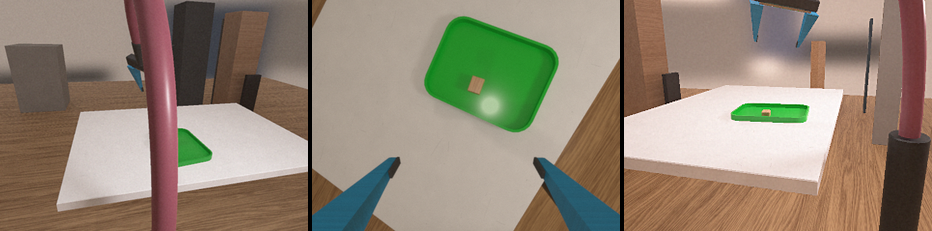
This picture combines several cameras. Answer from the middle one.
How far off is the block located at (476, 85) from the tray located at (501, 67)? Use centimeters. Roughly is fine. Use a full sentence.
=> The real-world distance between the tray located at (501, 67) and the block located at (476, 85) is approximately 7 cm.
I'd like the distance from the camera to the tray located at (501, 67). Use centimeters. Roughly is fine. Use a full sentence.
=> Measured from the camera, the tray located at (501, 67) is 36 cm away.
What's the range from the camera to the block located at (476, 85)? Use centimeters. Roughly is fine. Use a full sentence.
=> Looking through the camera, the block located at (476, 85) is about 35 cm away.
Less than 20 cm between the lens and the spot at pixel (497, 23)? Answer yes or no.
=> No
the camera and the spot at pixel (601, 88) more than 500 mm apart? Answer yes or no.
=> Yes
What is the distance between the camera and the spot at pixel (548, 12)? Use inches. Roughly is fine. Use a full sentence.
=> The range from the camera to the spot at pixel (548, 12) is 14 in.
